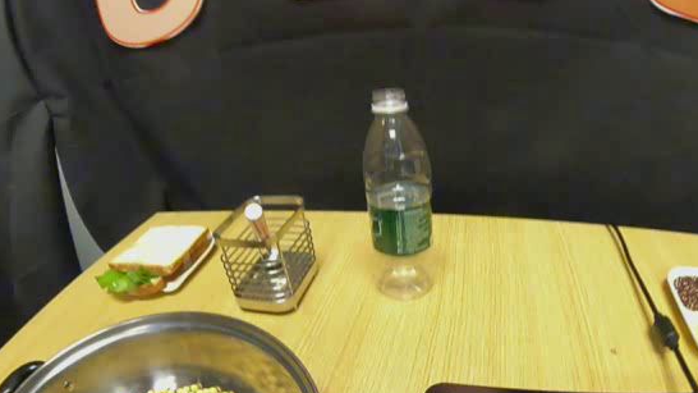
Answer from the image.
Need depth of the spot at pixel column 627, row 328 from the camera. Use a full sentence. The distance from the camera to the spot at pixel column 627, row 328 is 30.9 cm.
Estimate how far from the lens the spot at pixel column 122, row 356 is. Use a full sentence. In camera coordinates, the spot at pixel column 122, row 356 has a depth of 28.1 cm.
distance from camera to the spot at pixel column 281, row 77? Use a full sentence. The camera is separated from the spot at pixel column 281, row 77 by 61.0 cm.
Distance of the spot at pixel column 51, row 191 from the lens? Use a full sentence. From where the picture was taken, the spot at pixel column 51, row 191 is about 76.6 cm away.
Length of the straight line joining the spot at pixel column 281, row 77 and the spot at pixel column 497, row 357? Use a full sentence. Measured point to point, the spot at pixel column 281, row 77 and the spot at pixel column 497, row 357 are 52.5 cm apart.
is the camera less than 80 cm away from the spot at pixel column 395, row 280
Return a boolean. true
